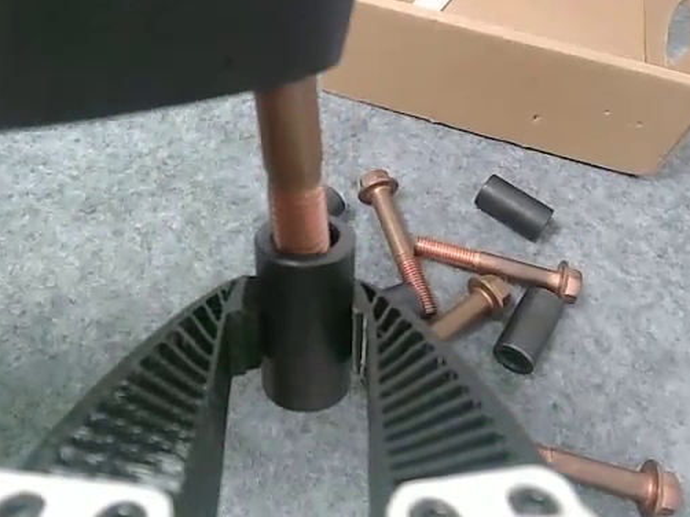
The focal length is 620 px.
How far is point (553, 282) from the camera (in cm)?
27.6
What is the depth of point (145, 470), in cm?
8.0
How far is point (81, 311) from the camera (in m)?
0.26
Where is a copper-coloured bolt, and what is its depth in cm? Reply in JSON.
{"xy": [564, 279], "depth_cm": 27.2}
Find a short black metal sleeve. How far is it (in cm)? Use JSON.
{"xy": [499, 200], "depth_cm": 29.9}
